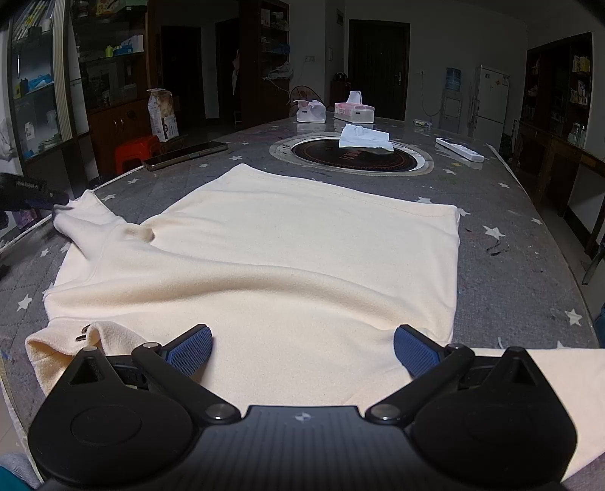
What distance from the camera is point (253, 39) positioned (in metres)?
2.857

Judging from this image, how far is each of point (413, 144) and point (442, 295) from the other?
0.551m

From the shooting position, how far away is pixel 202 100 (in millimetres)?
4045

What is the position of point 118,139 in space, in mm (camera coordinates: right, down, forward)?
(-1414, -935, 1664)

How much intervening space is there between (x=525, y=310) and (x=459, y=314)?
0.069m

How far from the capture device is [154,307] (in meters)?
0.149

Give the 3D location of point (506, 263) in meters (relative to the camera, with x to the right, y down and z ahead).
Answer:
(0.195, 0.002, 0.216)

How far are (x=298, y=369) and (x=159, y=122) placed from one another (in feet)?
7.687

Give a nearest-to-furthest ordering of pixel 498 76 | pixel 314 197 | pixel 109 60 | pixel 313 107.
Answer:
pixel 314 197 < pixel 313 107 < pixel 109 60 < pixel 498 76

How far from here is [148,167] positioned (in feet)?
1.416

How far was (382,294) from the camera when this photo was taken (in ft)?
0.524

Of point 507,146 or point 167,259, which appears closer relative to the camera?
point 167,259

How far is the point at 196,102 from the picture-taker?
3.976 meters

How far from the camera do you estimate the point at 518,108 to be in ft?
9.619

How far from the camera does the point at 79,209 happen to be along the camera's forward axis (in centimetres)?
30.1

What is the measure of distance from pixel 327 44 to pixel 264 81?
1.192 meters

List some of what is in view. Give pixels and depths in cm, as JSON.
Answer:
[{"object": "white cloth", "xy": [363, 138], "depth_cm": 57.9}, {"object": "white power strip", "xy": [459, 149], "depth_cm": 54.3}, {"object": "grey star-patterned table", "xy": [503, 212], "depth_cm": 31.1}, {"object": "cream sweater", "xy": [287, 249], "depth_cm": 21.7}, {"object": "round hotplate", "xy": [352, 155], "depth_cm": 48.8}, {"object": "dark phone", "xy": [185, 155], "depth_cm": 46.0}]

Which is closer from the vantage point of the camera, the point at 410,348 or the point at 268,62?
the point at 410,348
